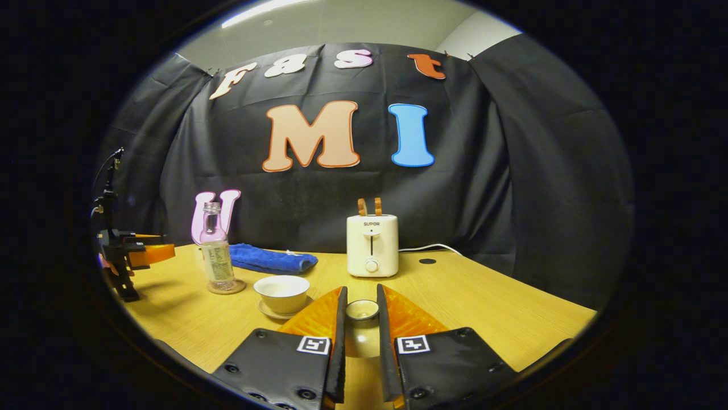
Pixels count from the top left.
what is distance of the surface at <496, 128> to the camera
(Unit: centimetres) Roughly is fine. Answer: 64 cm.
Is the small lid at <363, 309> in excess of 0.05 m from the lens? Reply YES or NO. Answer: YES
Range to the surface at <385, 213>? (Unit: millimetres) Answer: Depth: 740 mm.
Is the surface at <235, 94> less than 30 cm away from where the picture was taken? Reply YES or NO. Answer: NO
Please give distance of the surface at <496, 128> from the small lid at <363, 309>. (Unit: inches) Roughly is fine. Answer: Straight line: 39 in.
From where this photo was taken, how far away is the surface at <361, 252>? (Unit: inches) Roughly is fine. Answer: 18 in, roughly.
